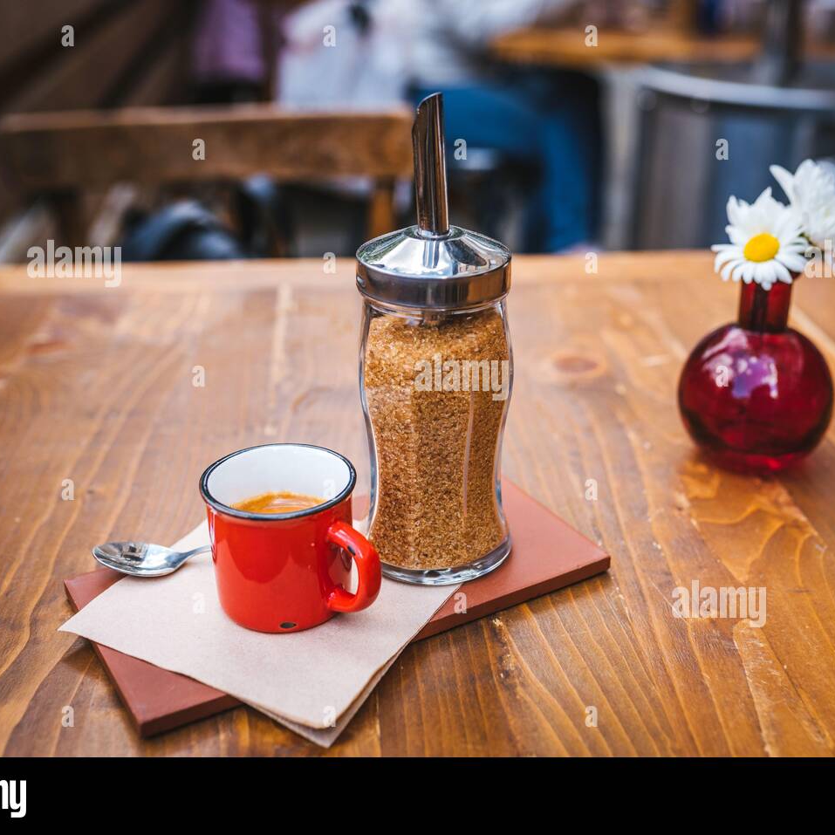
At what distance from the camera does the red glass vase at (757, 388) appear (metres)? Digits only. 0.732
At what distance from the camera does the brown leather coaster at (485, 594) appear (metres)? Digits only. 0.640
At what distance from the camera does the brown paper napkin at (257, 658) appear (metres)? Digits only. 0.596
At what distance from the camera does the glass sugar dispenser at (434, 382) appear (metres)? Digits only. 0.615
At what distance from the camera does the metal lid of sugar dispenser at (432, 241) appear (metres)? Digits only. 0.613
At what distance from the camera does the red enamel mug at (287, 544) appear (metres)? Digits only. 0.593
